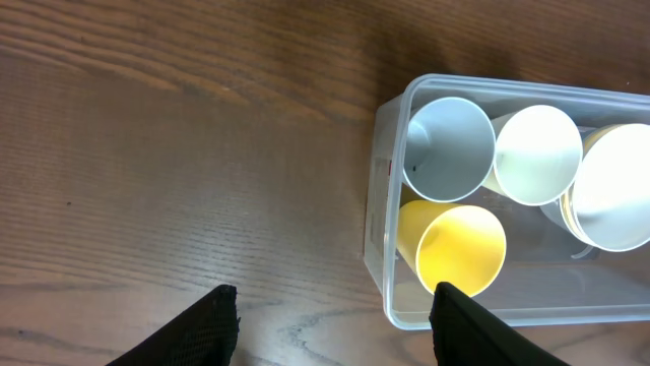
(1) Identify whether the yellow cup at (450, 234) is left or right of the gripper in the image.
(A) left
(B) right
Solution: B
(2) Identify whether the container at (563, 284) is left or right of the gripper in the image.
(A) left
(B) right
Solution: B
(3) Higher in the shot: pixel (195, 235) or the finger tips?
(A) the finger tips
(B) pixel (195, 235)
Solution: B
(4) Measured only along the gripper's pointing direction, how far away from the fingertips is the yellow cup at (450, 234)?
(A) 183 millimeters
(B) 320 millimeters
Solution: A
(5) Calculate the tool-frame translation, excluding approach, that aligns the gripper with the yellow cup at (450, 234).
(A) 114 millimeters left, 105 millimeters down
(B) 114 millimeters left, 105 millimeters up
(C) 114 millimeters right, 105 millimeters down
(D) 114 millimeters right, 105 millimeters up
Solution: C
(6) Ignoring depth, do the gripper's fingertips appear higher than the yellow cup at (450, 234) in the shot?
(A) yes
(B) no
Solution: B
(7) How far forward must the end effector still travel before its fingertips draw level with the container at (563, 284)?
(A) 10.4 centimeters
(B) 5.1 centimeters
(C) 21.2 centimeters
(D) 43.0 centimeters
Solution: C
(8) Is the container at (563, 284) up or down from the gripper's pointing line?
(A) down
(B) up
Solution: A
